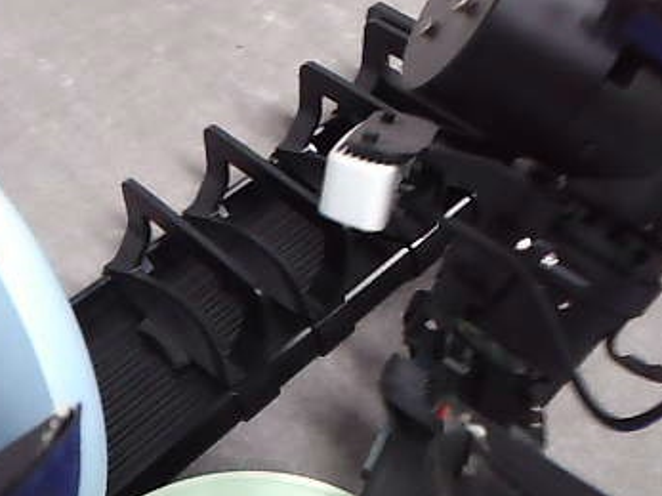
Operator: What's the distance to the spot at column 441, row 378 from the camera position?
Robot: 31.8 cm.
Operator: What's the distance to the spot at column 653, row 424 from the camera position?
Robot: 42.6 cm.
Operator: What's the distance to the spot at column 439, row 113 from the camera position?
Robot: 27.5 cm.
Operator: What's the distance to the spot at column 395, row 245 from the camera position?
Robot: 46.7 cm.
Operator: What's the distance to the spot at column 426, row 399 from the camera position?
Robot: 32.8 cm.
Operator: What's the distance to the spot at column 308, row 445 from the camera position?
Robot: 42.4 cm.
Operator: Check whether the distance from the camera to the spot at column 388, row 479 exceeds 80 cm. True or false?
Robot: False.
